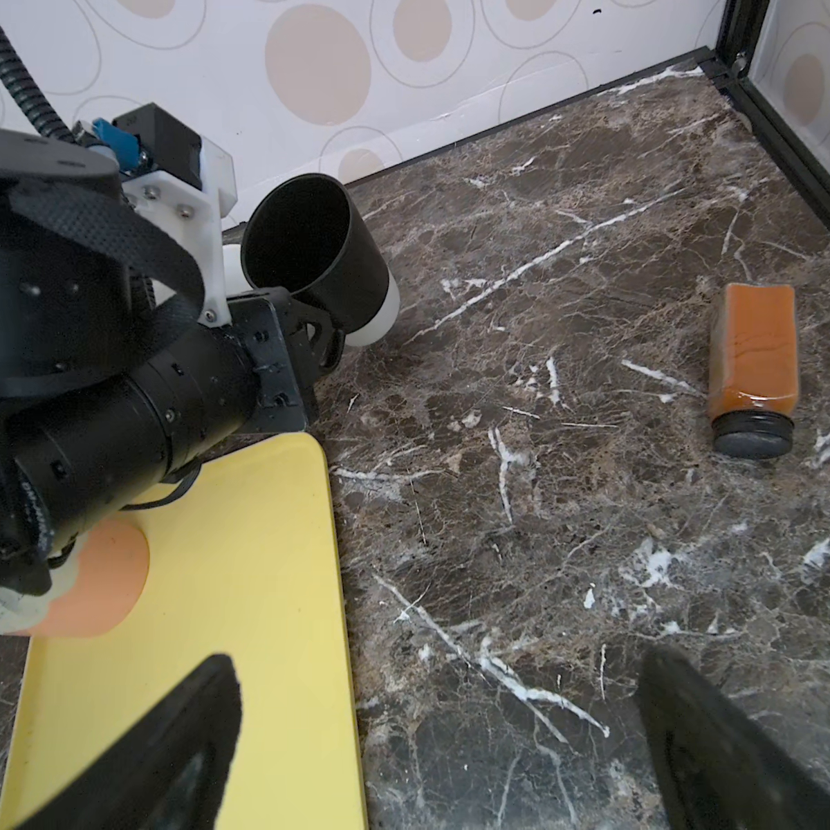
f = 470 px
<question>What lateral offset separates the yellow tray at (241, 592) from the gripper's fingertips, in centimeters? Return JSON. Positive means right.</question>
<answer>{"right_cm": -15.0}</answer>
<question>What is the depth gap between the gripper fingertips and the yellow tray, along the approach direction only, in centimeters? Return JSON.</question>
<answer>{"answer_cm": 20.0}</answer>
